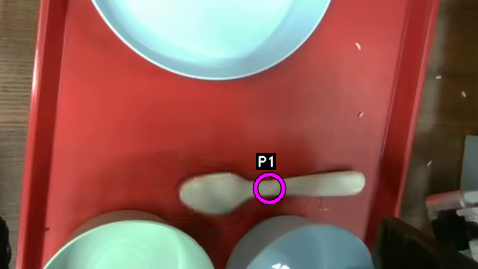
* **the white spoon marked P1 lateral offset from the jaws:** 0.060m right
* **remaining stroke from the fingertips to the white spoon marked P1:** 0.165m
